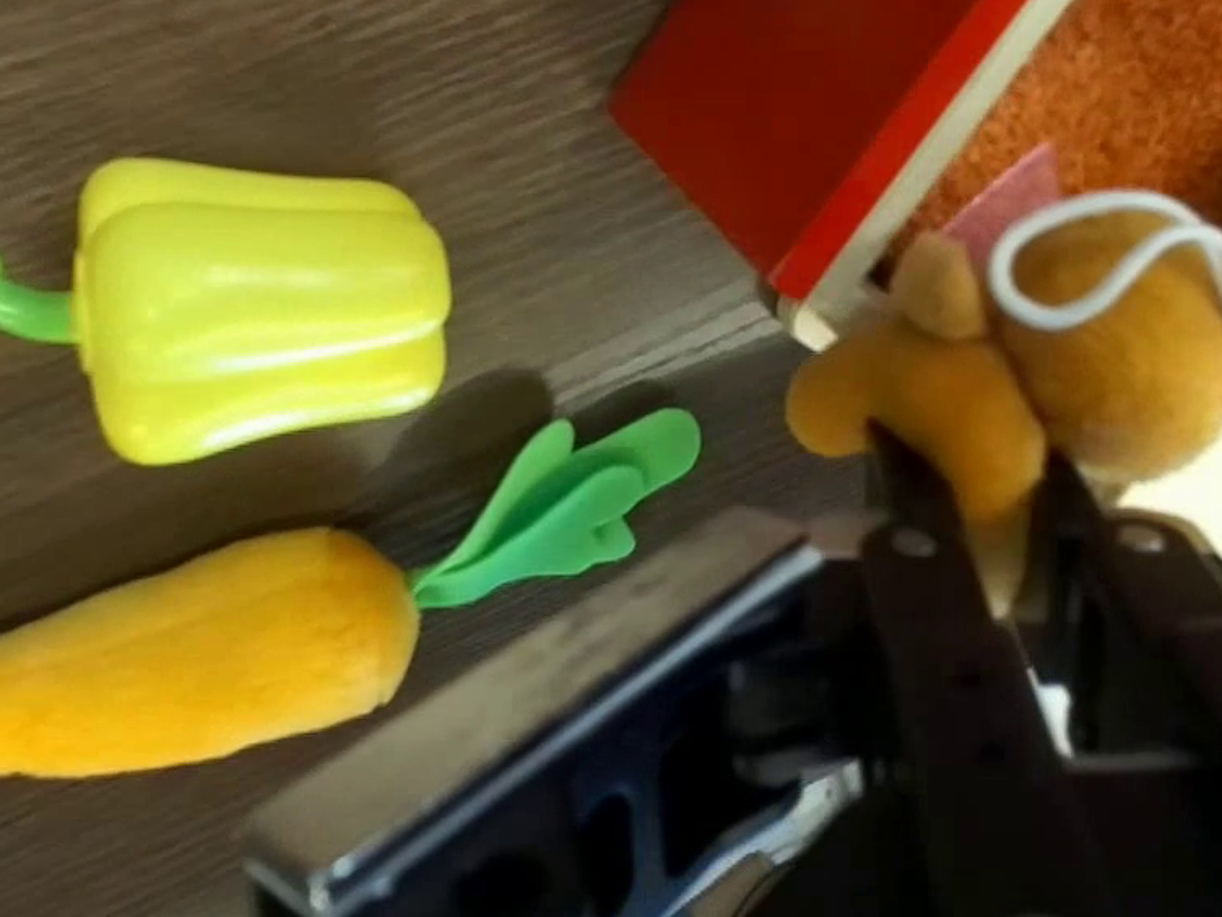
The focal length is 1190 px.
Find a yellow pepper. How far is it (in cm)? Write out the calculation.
Pixel: (247, 311)
Edges: (174, 162), (236, 445)
Apparent size = sqrt((236 - 174)^2 + (445 - 162)^2) = 290 px
Physical size: about 4.9 cm
Distance = focal length * physical size / apparent size = 1190 * 4.9 / 290 = 20.1 cm
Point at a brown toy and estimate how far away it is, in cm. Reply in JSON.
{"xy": [1115, 389], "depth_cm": 14.8}
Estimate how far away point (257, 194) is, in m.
0.20
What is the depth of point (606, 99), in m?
0.25
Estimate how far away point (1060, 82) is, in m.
0.20
